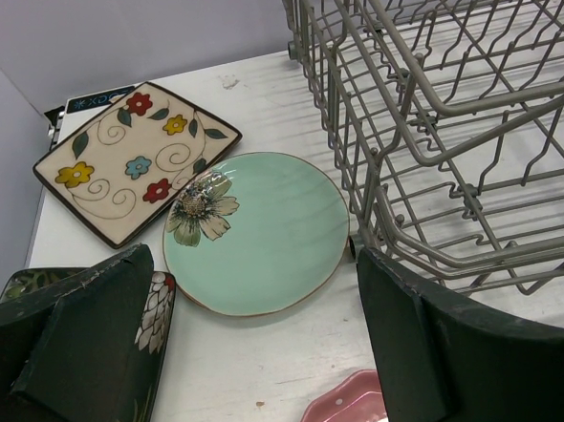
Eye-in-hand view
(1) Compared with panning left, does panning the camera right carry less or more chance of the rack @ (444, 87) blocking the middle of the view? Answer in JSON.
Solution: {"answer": "more"}
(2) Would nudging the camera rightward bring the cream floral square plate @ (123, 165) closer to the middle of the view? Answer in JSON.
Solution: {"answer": "no"}
